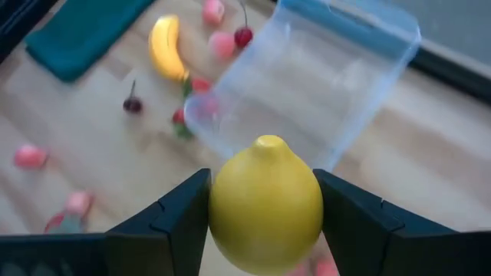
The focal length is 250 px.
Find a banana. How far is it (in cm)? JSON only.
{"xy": [164, 34], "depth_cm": 31.4}
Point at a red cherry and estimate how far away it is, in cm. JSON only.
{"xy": [242, 34], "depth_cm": 30.9}
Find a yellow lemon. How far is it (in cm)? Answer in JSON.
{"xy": [265, 195], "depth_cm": 8.3}
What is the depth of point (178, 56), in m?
0.34
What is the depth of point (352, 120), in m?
0.28
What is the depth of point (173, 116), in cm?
29.2
